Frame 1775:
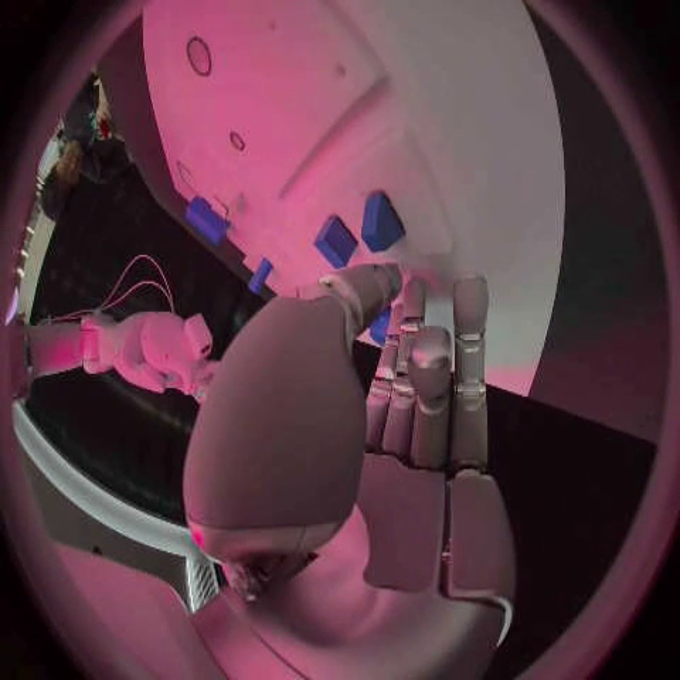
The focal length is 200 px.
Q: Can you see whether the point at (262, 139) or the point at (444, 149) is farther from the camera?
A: the point at (262, 139)
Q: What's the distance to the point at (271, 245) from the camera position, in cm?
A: 20 centimetres
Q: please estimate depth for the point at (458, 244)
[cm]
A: 8 centimetres
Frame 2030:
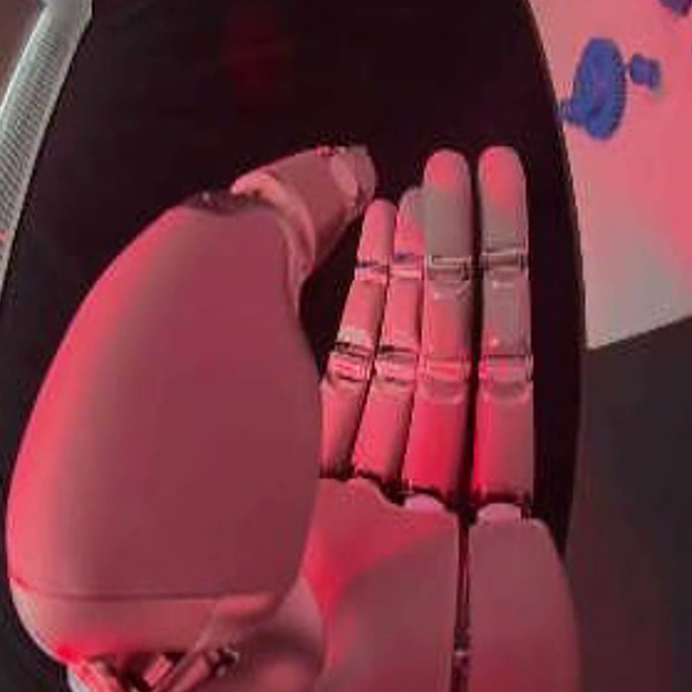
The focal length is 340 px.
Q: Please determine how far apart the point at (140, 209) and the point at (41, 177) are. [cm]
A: 68 centimetres
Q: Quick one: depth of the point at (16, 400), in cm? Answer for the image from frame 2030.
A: 78 centimetres
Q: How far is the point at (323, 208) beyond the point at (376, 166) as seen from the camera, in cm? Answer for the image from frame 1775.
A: 4 centimetres
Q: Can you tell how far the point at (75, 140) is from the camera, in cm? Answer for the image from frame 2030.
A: 85 centimetres
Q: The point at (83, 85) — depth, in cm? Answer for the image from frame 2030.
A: 89 centimetres
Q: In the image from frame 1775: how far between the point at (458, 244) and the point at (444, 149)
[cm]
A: 4 centimetres
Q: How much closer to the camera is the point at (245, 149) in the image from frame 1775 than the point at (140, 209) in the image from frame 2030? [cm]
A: 66 centimetres
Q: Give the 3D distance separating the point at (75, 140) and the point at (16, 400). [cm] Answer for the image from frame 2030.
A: 80 centimetres
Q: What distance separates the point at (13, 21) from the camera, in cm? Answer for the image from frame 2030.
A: 64 centimetres
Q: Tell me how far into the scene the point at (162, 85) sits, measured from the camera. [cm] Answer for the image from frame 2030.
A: 79 centimetres
